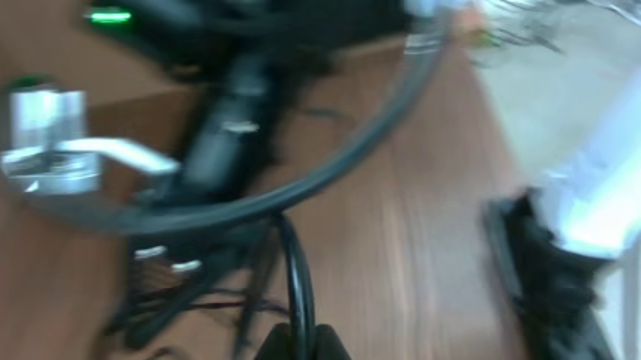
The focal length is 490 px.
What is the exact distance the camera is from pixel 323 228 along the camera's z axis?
25.53 inches

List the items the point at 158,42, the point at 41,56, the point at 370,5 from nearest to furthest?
the point at 370,5, the point at 158,42, the point at 41,56

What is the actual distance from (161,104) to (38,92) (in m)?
0.732

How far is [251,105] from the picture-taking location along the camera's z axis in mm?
259

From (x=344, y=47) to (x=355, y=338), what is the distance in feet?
1.264

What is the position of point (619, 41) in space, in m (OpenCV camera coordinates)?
(1.244, -0.579, 2.035)

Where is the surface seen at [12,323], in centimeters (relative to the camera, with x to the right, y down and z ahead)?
(-42.0, 19.6, 65.0)

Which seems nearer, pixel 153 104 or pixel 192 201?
pixel 192 201

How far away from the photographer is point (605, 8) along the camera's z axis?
7.236ft

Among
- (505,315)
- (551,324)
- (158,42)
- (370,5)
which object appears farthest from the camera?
(505,315)

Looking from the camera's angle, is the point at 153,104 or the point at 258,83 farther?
the point at 153,104

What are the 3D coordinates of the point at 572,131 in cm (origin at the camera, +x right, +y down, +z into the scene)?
(90.6, -17.6, 176.2)

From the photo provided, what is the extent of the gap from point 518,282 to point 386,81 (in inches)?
17.14

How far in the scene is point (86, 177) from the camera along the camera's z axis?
0.248m

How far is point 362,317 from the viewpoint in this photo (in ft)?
1.811

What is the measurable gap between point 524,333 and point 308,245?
10.68 inches

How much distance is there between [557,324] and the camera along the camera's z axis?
462mm

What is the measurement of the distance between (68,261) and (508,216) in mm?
609

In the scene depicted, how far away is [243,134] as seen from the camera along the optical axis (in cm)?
25.9

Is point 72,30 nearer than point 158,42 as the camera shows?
No

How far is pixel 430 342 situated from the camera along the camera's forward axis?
1.695 feet

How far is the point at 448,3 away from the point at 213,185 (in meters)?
0.146

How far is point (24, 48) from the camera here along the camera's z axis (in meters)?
0.886
